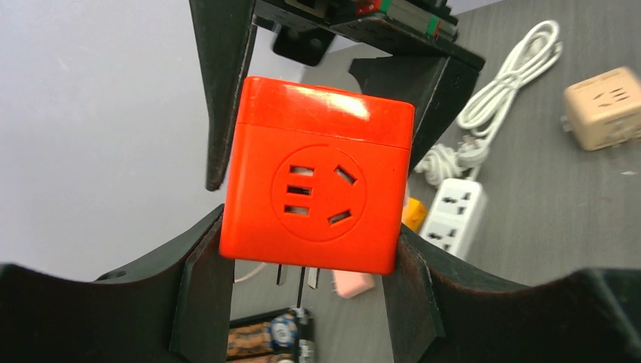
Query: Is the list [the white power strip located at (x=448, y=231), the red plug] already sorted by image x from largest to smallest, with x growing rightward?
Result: Yes
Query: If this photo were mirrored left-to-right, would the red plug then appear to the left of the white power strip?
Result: No
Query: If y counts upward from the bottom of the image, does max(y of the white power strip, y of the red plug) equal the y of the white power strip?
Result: No
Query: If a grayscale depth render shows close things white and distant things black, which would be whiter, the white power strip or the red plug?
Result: The red plug
